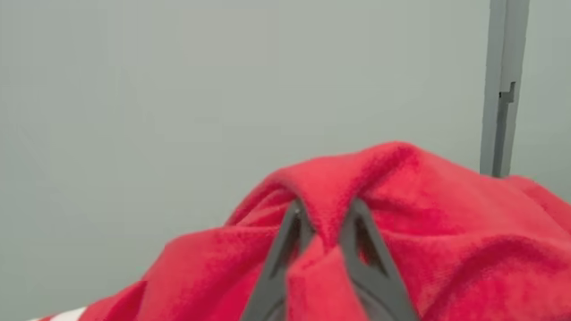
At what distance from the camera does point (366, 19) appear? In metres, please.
0.459
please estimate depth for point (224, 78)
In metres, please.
0.439
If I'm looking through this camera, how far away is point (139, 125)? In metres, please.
0.434
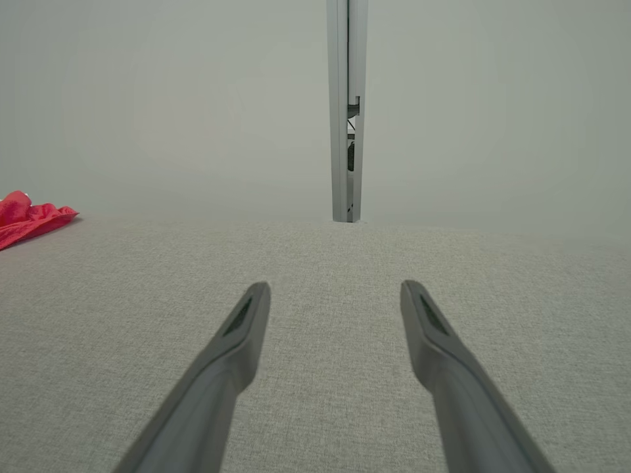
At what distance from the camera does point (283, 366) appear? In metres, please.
0.223
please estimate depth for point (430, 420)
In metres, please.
0.188
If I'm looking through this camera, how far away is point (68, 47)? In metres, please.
0.552
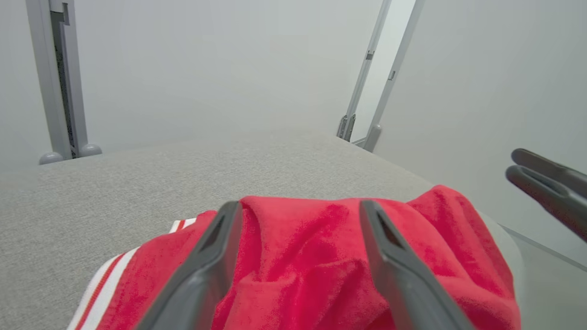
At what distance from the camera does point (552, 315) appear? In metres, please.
0.645
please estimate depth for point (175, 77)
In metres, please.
0.573
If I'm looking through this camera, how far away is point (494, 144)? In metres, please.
0.700
